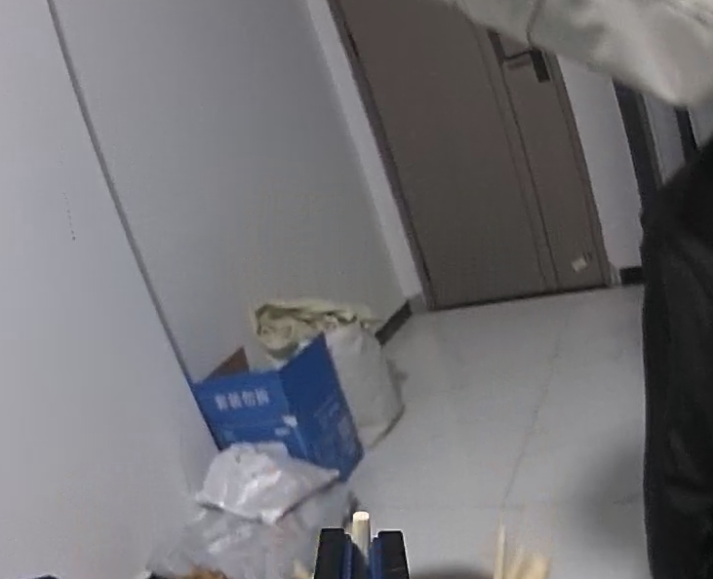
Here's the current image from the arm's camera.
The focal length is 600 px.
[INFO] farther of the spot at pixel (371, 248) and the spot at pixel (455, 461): The spot at pixel (371, 248)
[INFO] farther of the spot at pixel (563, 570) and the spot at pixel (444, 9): The spot at pixel (444, 9)
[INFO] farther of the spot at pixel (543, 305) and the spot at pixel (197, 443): The spot at pixel (543, 305)
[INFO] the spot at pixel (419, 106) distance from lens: 242 cm
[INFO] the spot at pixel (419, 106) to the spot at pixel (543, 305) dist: 96 cm
